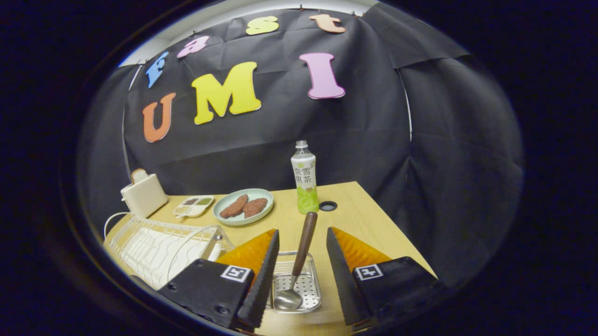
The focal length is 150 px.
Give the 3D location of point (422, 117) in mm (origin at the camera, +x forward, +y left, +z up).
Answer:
(483, -551, 292)

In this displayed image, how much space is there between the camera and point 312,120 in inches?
23.39

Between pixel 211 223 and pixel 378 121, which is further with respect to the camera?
pixel 378 121

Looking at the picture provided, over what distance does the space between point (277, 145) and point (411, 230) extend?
0.886 meters

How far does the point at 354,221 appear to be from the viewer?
0.344 meters

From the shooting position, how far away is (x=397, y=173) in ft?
2.268

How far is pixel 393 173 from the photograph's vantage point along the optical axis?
0.690 metres

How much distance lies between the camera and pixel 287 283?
0.178 metres

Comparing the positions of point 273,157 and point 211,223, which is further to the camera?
point 273,157

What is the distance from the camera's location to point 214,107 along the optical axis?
21.07 inches

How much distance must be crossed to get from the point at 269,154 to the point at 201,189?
42.9 cm

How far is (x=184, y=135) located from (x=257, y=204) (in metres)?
0.568

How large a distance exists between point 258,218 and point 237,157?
1.195ft

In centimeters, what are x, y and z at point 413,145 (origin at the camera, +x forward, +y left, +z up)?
(59.8, -55.8, 15.6)

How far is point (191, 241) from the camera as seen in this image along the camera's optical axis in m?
0.256

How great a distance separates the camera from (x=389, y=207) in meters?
0.754

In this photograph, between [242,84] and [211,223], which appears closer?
[211,223]

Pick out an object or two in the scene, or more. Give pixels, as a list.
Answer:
- wooden-handled spoon (296, 270)
